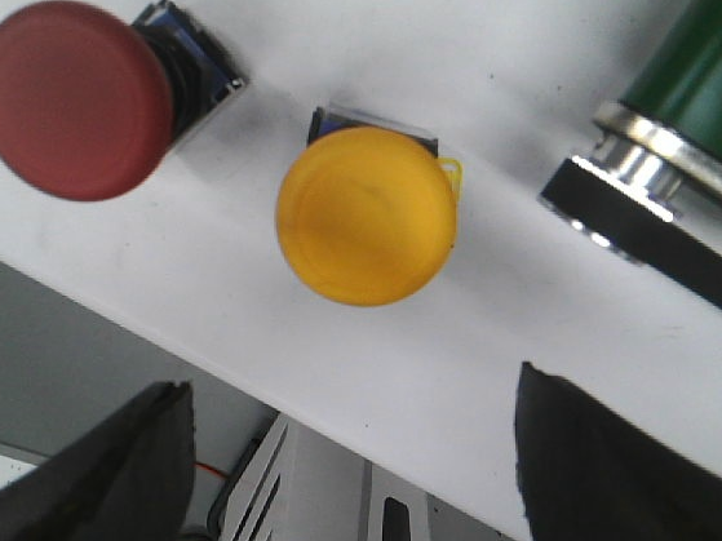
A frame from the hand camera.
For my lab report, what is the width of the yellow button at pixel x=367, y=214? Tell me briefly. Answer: The width across the yellow button at pixel x=367, y=214 works out to 37 mm.
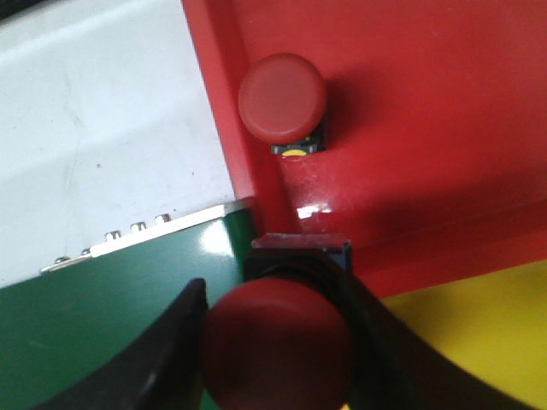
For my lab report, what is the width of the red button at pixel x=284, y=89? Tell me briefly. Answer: The width across the red button at pixel x=284, y=89 works out to 38 mm.
